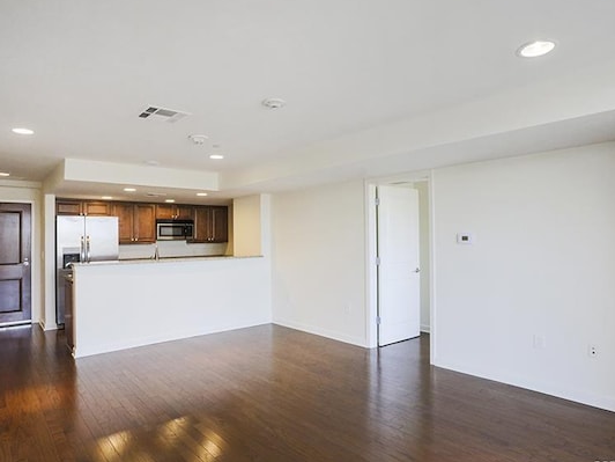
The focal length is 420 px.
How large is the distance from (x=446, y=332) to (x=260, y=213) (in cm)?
339

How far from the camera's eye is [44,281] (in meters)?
6.54

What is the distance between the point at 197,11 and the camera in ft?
6.02

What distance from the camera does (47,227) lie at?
6.45 m

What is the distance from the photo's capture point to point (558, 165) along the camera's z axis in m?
3.52

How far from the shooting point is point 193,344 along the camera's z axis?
540cm

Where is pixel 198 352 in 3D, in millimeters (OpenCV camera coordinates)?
(-1302, 1446, 5016)

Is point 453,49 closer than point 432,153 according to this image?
Yes

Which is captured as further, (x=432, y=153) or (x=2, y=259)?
(x=2, y=259)

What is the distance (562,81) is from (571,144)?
2.87 feet

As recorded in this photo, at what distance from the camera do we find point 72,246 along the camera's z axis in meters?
6.64

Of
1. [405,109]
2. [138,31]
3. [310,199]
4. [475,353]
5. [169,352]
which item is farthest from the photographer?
[310,199]

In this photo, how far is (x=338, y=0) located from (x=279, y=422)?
2.75 meters

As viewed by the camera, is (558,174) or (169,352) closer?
(558,174)

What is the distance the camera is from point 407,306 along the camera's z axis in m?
5.61

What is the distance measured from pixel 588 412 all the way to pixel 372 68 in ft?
9.92

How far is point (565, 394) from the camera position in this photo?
3504mm

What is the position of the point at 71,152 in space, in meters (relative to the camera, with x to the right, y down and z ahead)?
(-2.55, -0.85, 4.53)

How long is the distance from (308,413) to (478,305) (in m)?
1.98

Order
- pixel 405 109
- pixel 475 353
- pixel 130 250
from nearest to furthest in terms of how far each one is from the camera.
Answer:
pixel 405 109 → pixel 475 353 → pixel 130 250

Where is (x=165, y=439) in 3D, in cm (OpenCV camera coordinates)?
(-96, 141, 285)

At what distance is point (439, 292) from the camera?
14.5 feet

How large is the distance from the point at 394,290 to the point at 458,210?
5.12 ft
